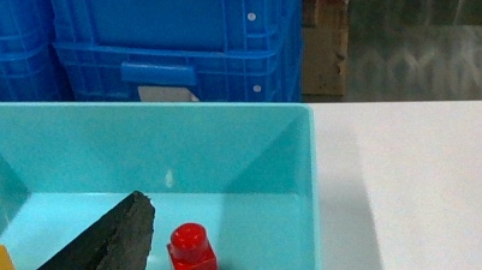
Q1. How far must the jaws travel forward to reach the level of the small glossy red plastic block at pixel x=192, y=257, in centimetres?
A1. 17 cm

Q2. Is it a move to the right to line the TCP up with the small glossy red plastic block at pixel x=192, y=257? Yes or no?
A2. no

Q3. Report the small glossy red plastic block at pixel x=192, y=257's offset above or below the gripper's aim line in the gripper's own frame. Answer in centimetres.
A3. 21 cm down

